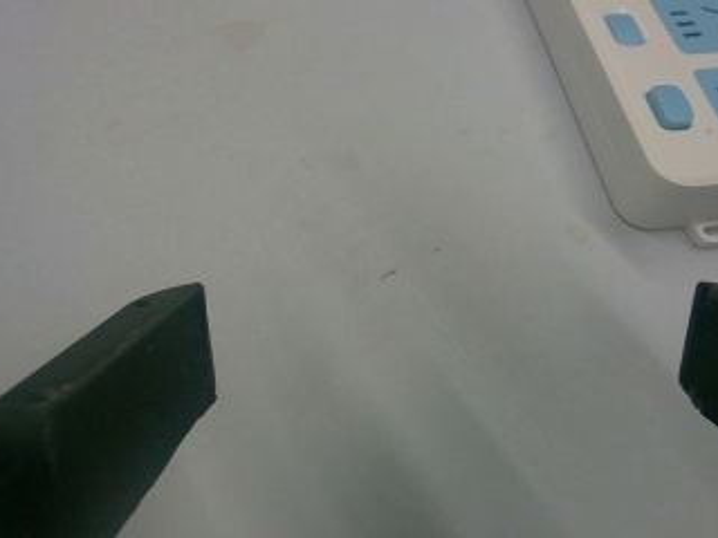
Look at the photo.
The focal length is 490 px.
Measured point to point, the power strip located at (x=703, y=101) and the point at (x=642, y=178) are 1.6 inches apart.
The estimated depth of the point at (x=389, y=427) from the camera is 5.6 inches.
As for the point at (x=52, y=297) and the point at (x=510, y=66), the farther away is the point at (x=510, y=66).
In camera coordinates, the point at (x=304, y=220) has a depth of 7.0 inches.
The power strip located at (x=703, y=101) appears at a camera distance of 6.3 inches.
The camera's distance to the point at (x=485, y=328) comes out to 6.1 inches.
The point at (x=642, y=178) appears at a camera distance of 6.0 inches.
